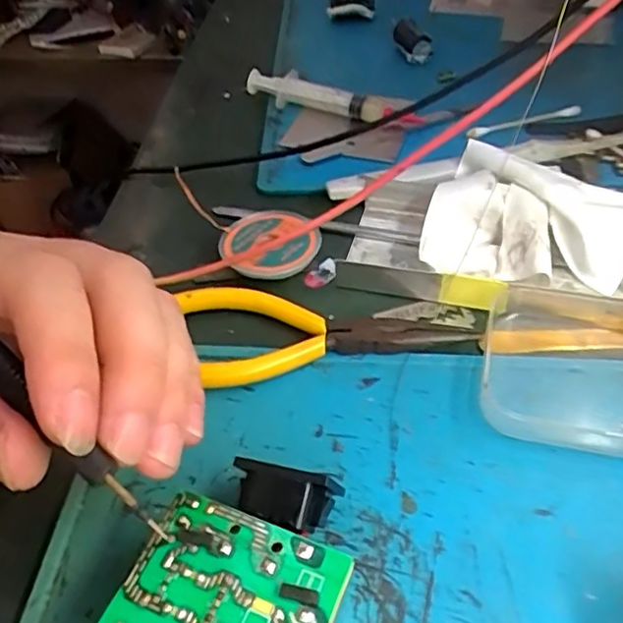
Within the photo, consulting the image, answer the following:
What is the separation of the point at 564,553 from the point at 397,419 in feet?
0.226

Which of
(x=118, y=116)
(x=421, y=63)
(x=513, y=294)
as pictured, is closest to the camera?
(x=513, y=294)

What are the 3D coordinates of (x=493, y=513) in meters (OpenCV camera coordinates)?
(0.059, 0.066, 0.203)

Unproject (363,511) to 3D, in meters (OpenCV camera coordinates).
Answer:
(0.017, 0.066, 0.206)

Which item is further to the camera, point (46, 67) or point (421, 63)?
point (46, 67)

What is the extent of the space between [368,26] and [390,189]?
0.702 ft

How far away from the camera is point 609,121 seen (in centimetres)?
33.4

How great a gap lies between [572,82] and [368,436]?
0.248 metres

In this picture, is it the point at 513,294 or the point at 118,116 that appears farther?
the point at 118,116

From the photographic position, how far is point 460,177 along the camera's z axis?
298 mm

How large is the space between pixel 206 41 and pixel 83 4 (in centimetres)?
80.5

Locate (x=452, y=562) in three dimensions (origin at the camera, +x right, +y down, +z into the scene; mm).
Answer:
(44, 77, 193)

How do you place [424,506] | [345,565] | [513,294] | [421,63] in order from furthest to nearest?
[421,63]
[513,294]
[424,506]
[345,565]

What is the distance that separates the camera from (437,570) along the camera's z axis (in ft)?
0.629

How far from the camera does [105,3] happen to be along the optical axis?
1098 mm

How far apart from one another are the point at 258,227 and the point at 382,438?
12.2cm

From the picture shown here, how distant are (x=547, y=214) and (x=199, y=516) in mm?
198

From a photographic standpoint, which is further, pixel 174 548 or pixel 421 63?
pixel 421 63

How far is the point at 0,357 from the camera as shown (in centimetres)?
16.1

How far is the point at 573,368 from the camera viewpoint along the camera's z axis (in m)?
0.239

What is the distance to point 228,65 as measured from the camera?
0.418 metres

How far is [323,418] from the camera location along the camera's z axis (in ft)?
0.758

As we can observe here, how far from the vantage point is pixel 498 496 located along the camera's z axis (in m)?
0.207
